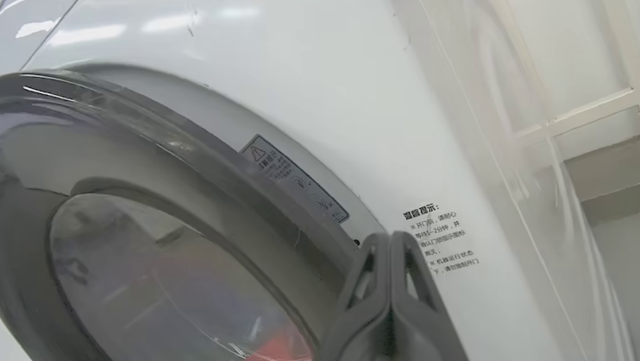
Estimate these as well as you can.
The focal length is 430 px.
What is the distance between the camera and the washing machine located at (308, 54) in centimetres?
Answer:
23.4
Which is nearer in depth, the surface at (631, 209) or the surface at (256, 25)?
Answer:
surface at (256, 25)
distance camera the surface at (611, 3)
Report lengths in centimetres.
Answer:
88.3
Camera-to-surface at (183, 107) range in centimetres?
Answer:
26.2
